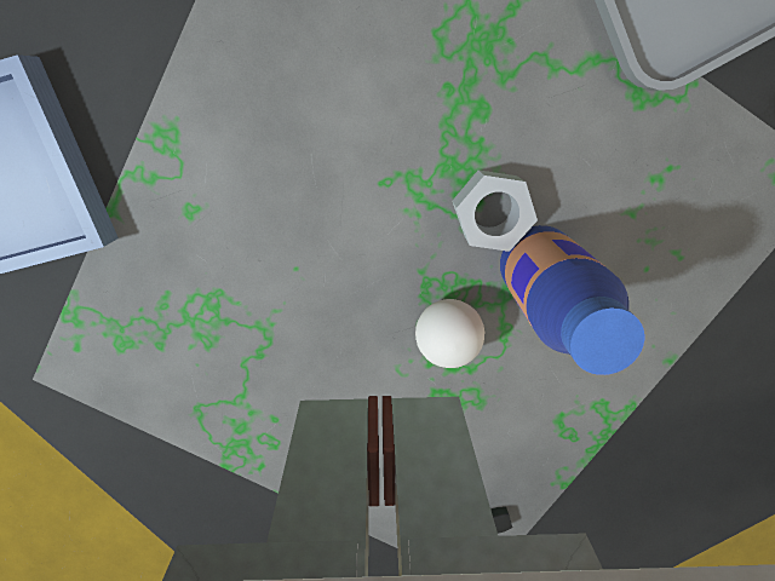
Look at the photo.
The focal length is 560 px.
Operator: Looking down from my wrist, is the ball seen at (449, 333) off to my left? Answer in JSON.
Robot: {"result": false}
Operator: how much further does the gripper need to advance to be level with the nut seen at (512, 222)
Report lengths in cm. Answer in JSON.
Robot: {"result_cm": 20.6}
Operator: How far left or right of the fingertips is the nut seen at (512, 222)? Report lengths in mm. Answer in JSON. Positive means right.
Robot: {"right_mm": 76}
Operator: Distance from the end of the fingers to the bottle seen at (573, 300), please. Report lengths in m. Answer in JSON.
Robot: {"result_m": 0.154}
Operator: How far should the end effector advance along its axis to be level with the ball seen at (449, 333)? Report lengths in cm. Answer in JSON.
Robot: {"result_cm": 18.2}
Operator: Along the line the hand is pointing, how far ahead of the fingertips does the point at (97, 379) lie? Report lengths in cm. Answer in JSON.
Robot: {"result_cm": 22.5}
